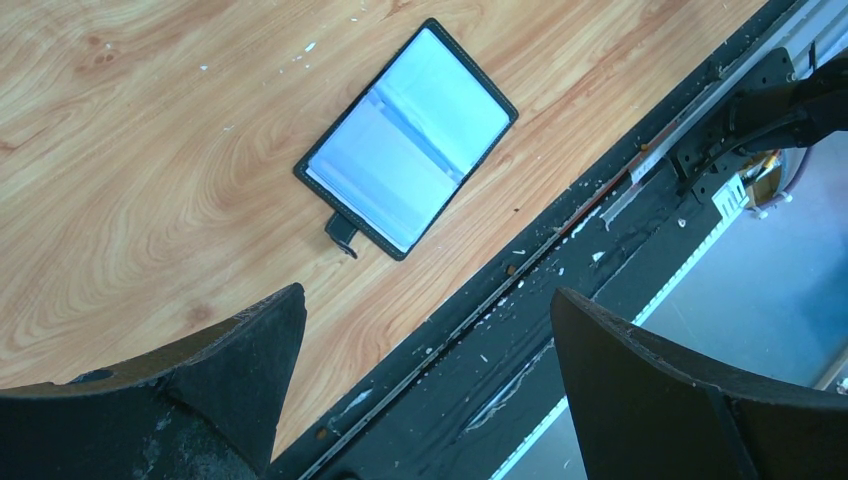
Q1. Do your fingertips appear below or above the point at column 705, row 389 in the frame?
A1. In the frame, the fingertips are above the point at column 705, row 389.

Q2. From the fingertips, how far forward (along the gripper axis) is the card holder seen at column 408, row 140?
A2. 17.7 cm forward.

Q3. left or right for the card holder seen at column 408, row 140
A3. Left for the card holder seen at column 408, row 140.

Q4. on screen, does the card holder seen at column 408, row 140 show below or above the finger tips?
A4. The card holder seen at column 408, row 140 appears above the finger tips in the photo.

